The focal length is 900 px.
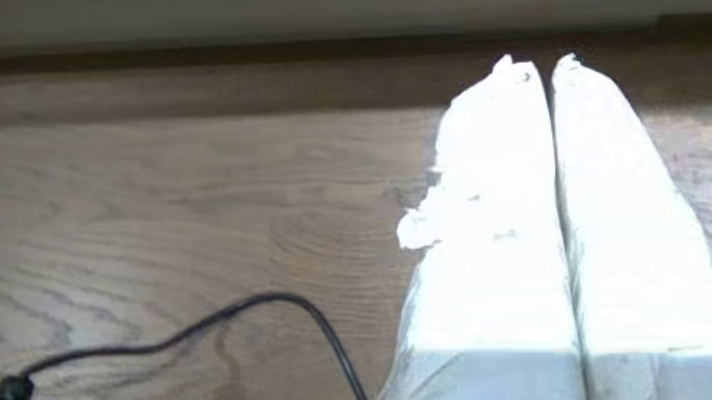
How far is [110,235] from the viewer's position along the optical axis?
0.96 m

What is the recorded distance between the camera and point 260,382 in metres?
0.90

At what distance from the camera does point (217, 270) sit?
92.9cm

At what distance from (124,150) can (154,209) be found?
0.241 ft

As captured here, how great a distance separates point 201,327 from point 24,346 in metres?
0.18

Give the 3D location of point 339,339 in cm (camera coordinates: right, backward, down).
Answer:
(-1.3, -89.1, 13.5)

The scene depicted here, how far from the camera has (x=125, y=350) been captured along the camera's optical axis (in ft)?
3.04

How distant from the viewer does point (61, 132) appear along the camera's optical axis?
3.243 feet

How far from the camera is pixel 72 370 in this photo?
0.93 metres

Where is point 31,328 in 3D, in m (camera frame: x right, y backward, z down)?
(-0.320, -0.951, 0.126)

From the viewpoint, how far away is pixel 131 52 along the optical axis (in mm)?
994

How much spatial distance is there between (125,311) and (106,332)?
2.7cm

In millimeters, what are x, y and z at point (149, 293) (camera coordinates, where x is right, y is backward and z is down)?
(-202, -936, 92)

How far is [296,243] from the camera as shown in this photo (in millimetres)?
919

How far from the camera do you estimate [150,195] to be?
37.68 inches

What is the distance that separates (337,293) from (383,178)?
124mm
